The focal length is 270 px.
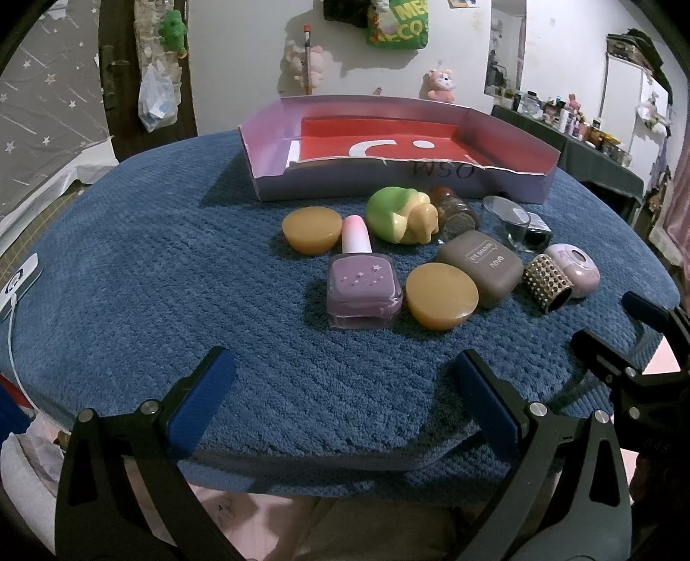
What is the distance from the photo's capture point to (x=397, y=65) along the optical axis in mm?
1114

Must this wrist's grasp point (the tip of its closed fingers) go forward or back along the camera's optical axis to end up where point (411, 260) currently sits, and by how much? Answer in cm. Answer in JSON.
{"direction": "forward", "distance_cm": 3.1}

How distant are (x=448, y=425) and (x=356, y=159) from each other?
17.6 cm

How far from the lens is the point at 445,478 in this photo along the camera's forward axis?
0.248 feet

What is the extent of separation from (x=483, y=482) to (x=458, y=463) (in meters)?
0.016

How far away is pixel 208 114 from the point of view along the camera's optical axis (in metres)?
1.201

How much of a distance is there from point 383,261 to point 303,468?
4.05 inches

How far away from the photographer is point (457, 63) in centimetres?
108.0

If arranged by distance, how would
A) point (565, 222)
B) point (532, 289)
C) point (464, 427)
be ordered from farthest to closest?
1. point (565, 222)
2. point (532, 289)
3. point (464, 427)

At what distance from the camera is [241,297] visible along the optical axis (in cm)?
13.9

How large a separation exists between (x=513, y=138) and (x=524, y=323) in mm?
281

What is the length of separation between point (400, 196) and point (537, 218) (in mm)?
130

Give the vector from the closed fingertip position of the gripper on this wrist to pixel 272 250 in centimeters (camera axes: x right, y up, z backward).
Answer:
(-4.5, 5.1, -3.6)

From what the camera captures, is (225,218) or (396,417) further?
(225,218)

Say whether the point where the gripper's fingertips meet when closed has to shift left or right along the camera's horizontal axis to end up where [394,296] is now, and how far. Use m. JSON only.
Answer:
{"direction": "right", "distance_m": 0.024}

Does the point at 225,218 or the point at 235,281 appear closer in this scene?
the point at 235,281

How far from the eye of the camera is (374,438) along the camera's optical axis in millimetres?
88

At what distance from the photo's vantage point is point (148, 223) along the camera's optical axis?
7.79 inches

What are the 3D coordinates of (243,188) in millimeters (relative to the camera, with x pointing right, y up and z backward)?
(-95, 84, -235)

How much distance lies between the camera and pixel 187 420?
0.217 feet

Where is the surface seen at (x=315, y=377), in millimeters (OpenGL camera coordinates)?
(-12, -43, -107)

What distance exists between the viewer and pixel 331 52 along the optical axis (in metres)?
1.047

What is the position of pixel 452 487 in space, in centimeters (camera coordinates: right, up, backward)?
(4.3, -8.2, -7.2)

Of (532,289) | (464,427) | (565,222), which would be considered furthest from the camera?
(565,222)

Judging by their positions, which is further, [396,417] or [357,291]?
[357,291]

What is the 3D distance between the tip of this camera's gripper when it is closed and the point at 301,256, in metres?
0.062

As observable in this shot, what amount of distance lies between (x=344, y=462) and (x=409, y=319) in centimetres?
7.5
